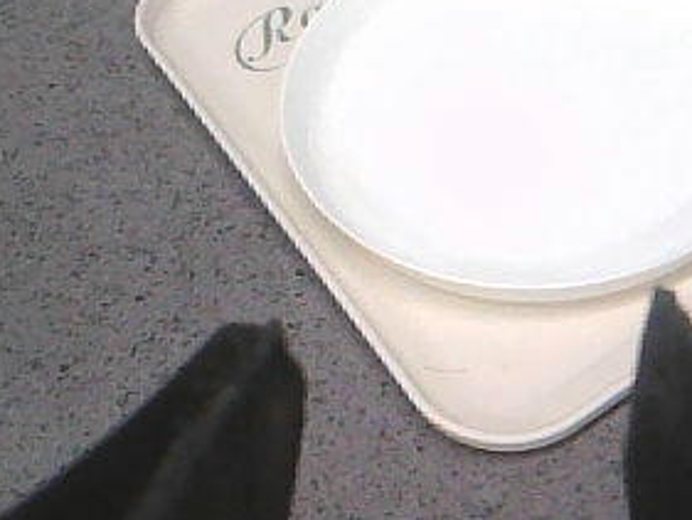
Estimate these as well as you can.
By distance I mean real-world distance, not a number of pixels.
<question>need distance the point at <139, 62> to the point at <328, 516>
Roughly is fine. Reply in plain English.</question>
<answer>The point at <139, 62> and the point at <328, 516> sit about 8 inches from each other.</answer>
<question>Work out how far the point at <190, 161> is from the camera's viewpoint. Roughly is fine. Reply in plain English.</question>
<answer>Relative to the camera, the point at <190, 161> sits at a depth of 18 inches.</answer>
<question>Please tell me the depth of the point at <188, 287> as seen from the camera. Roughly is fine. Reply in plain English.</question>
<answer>The range from the camera to the point at <188, 287> is 16 inches.</answer>
